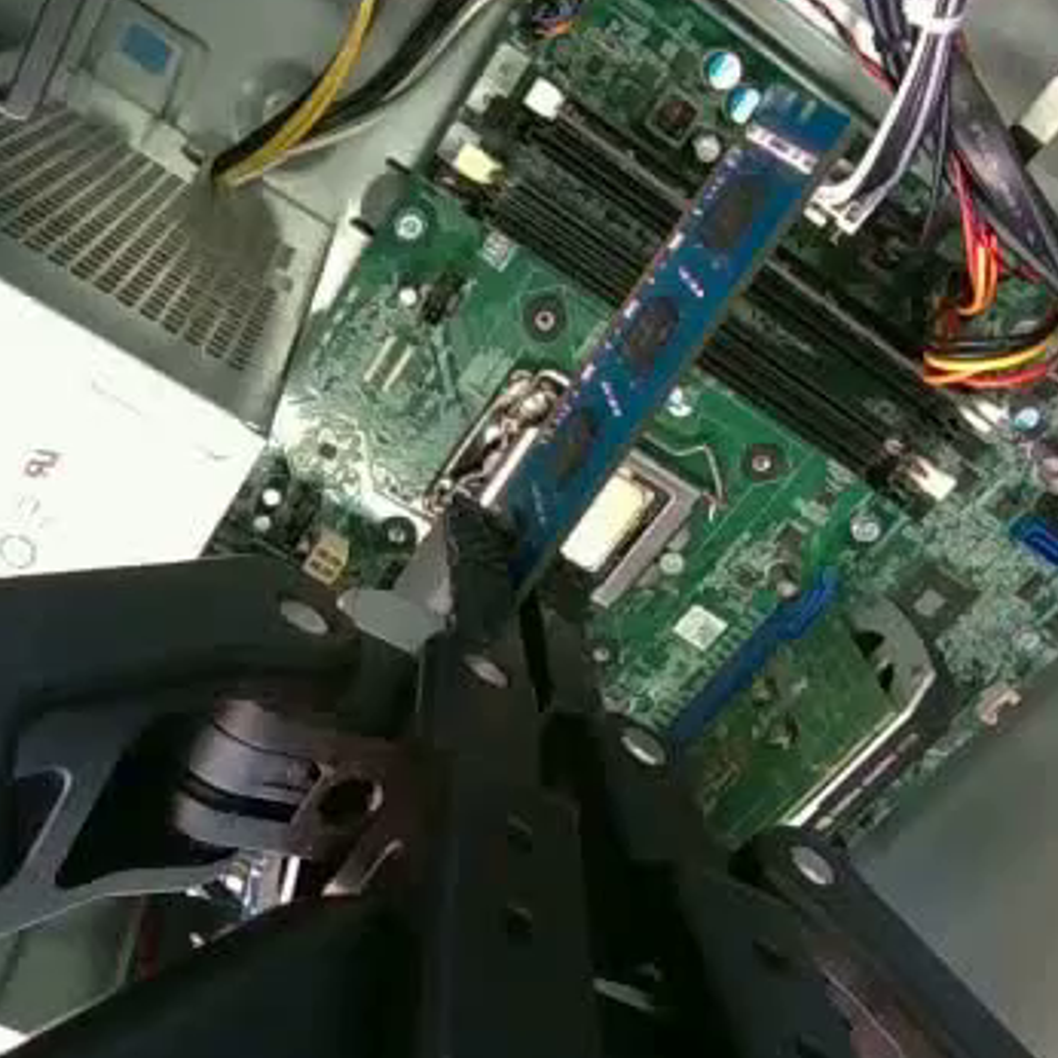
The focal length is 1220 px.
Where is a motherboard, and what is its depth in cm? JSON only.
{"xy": [833, 564], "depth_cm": 35.7}
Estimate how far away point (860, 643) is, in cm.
33.2
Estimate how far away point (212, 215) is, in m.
0.268
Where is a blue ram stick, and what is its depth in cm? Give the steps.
Pixel: (759, 184)
Endpoints: (518, 536), (819, 101)
Size in pixels = √((819 − 518)² + (536 − 101)²) = 529 px
Actual size ≈ 6.2 cm
Distance = focal length × actual size / size in pixels = 1220 × 6.2 / 529 = 14.3 cm
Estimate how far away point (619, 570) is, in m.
0.356
